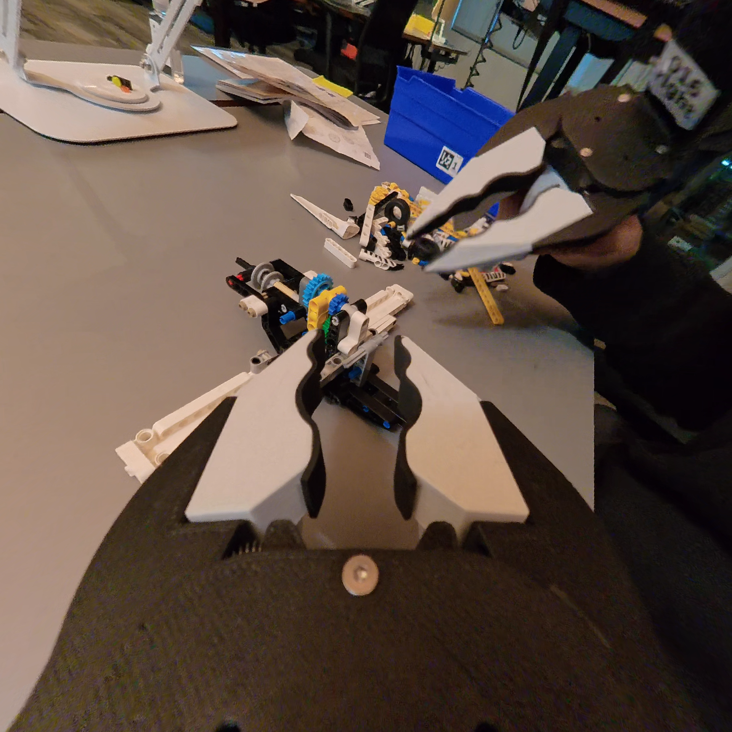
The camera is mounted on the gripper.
Prompt: What distance separates point (722,219) from the camera?
Response: approximately 331.2 centimetres

Prompt: What distance separates point (457,247) from the camera?
Response: approximately 18.9 centimetres

Prompt: What distance separates point (177,551) from the camera?
Response: approximately 5.7 centimetres

